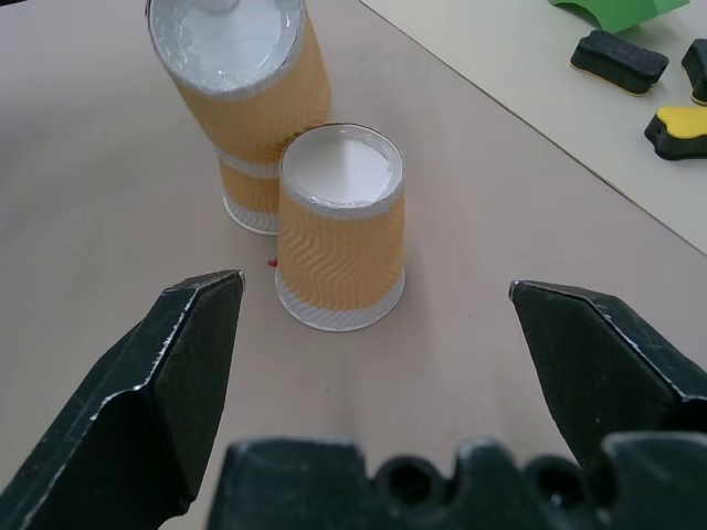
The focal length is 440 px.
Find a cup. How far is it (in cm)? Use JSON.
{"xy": [339, 276], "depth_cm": 20.1}
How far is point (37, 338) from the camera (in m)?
0.222
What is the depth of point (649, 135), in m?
0.328
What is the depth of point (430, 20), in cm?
42.9
